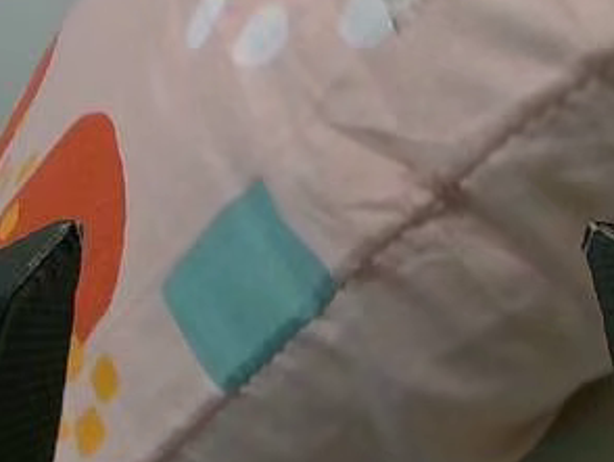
> hey which is further back, the spot at pixel (383, 228) or the spot at pixel (143, 446)
the spot at pixel (143, 446)
> How far into the scene is the spot at pixel (464, 86), counting from the camera?
140 mm
> please estimate depth for the spot at pixel (124, 348)
184 mm
> Say how far the spot at pixel (368, 93) is from the spot at pixel (272, 164).
25 mm
> Which is nearer in depth, the spot at pixel (147, 195) or the spot at pixel (272, 164)?
the spot at pixel (272, 164)
> what depth is the spot at pixel (368, 93) at
150 mm
> How far off is the spot at pixel (143, 446) from the spot at pixel (383, 228)?
72 mm
